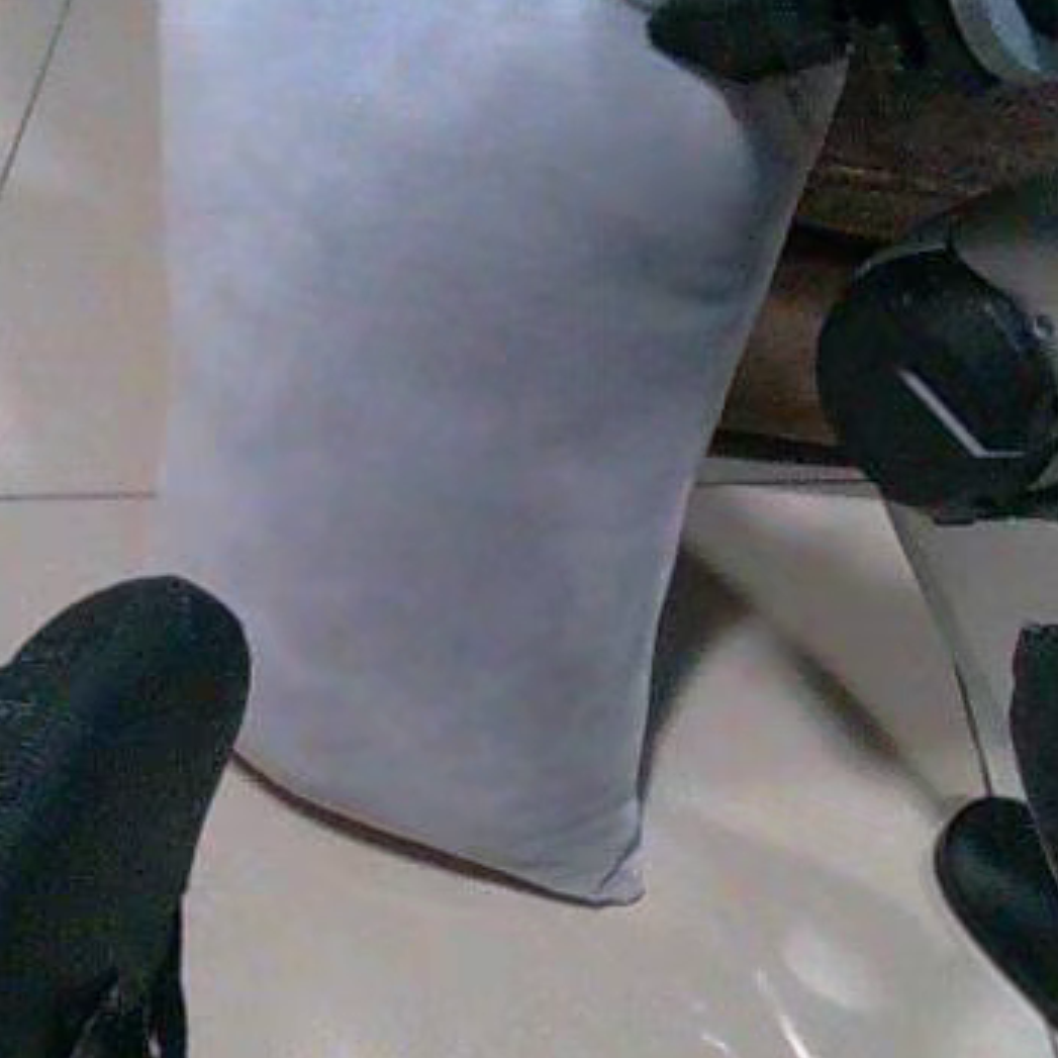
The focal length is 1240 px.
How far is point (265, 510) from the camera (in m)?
0.461
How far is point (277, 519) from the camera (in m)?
0.461
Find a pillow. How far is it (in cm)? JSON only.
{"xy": [444, 283], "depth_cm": 39.1}
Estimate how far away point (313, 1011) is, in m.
0.547
